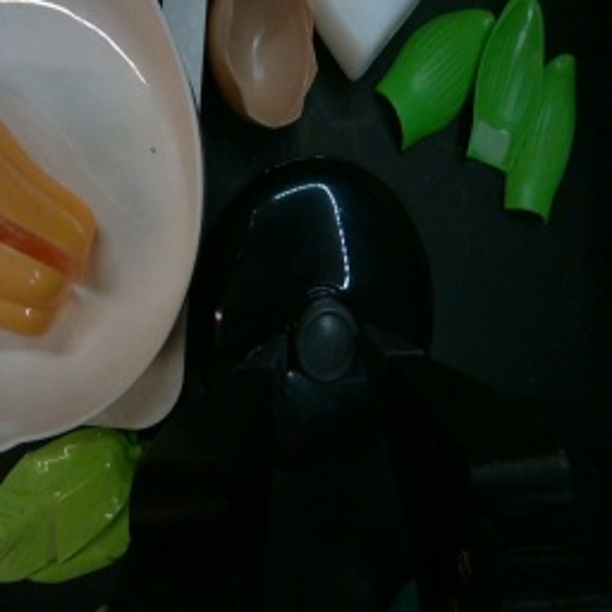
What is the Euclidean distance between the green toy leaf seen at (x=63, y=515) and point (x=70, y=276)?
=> 74 mm
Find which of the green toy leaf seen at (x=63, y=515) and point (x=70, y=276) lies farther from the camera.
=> the green toy leaf seen at (x=63, y=515)
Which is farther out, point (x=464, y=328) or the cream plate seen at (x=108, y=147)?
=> point (x=464, y=328)
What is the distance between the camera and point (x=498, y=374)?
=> 203 mm
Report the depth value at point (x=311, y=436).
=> 186 mm
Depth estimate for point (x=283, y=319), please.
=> 169 mm
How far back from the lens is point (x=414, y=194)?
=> 182 mm
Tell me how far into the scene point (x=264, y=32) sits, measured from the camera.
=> 145 mm
